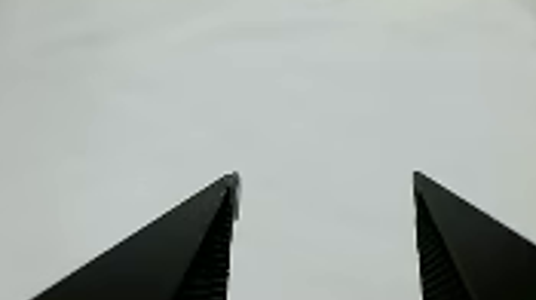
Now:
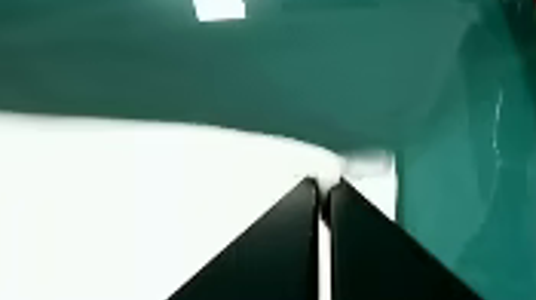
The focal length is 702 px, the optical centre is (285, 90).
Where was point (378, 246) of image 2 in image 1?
on the gripper
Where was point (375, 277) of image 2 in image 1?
on the gripper
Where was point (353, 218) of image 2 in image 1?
on the gripper
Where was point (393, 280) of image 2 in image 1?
on the gripper
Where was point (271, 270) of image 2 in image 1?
on the gripper
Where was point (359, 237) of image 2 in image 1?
on the gripper
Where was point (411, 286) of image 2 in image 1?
on the gripper
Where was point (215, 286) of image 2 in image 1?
on the gripper
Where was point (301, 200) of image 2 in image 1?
on the gripper
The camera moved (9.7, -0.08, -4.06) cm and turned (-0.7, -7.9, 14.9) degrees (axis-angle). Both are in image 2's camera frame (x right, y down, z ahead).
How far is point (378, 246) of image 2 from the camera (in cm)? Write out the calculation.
Match in image 1: it moves with the camera, so can't triangulate
Depth by eye ~ 12.3 cm
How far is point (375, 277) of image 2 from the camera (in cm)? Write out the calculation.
Match in image 1: it moves with the camera, so can't triangulate
Depth by eye ~ 11.1 cm
